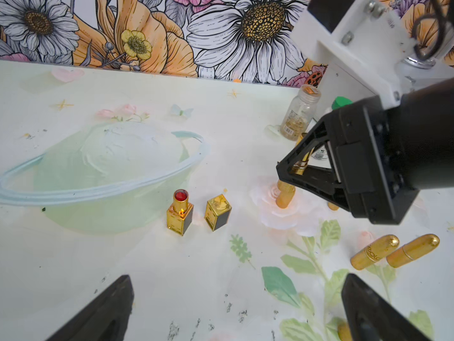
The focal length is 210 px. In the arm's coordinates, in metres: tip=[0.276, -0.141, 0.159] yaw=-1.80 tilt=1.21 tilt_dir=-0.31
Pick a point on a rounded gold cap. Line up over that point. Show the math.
Rounded gold cap: at (375, 252)
Where the gripper would land: (206, 335)
Offset right in the picture ≈ 0.195 m
Offset up in the picture ≈ 0.075 m
Picture right, in the arm's axes = (cos(yaw), sin(yaw)) = (cos(-1.80), sin(-1.80)) = (-0.227, -0.974)
Picture up, in the arm's axes = (-sin(yaw), cos(yaw)) = (0.974, -0.227)
Move = offset right × picture right + offset up × picture up = 0.195 × (-0.227, -0.974) + 0.075 × (0.974, -0.227) = (0.029, -0.207) m
New position = tip + move = (0.276, -0.141) + (0.029, -0.207) = (0.305, -0.348) m
Distance to move = √(0.029² + (-0.207)²) = 0.209 m
Already lined up (within 0.02 m)? 0.209 ≥ 0.02, so no
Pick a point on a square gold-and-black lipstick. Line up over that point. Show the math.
Square gold-and-black lipstick: at (180, 213)
Where the gripper would land: (206, 335)
Offset right in the picture ≈ -0.042 m
Offset up in the picture ≈ 0.100 m
Picture right, in the arm's axes = (cos(yaw), sin(yaw)) = (cos(-1.80), sin(-1.80)) = (-0.227, -0.974)
Picture up, in the arm's axes = (-sin(yaw), cos(yaw)) = (0.974, -0.227)
Move = offset right × picture right + offset up × picture up = -0.042 × (-0.227, -0.974) + 0.100 × (0.974, -0.227) = (0.107, 0.018) m
New position = tip + move = (0.276, -0.141) + (0.107, 0.018) = (0.383, -0.123) m
Distance to move = √(0.107² + 0.018²) = 0.109 m
Already lined up (within 0.02 m)? 0.109 ≥ 0.02, so no
